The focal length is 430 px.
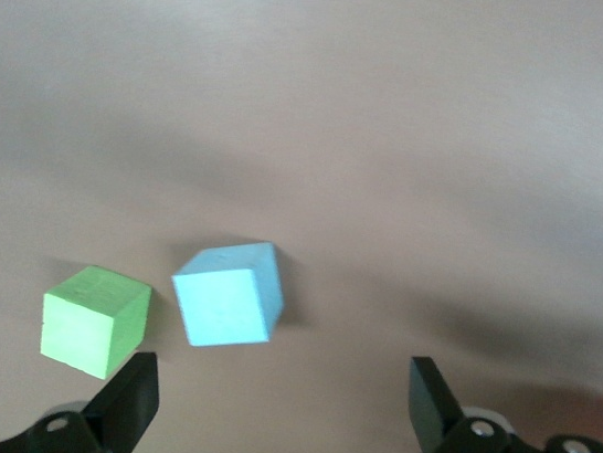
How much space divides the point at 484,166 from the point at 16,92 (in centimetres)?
38.0

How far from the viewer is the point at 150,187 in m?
0.361

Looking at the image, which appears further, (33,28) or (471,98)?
(33,28)

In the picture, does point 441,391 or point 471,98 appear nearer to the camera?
point 441,391

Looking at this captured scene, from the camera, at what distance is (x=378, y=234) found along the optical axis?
342mm

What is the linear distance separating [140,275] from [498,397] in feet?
1.094

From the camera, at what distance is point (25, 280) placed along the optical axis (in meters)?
0.409

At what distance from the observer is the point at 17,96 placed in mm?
355

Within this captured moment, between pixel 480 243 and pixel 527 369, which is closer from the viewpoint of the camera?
pixel 480 243

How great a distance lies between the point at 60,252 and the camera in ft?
1.293

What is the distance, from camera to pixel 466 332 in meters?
0.356

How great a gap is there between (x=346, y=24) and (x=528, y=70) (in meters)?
0.131

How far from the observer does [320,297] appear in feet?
1.204

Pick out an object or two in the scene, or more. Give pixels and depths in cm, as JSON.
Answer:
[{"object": "light blue cube", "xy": [225, 306], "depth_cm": 31.6}, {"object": "green cube", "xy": [93, 320], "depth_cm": 33.9}]

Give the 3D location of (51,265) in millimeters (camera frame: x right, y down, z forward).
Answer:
(-232, 36, 400)

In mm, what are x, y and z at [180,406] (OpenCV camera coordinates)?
(-119, 177, 426)

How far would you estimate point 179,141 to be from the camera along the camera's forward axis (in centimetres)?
34.5

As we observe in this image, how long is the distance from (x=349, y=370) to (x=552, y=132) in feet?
0.835
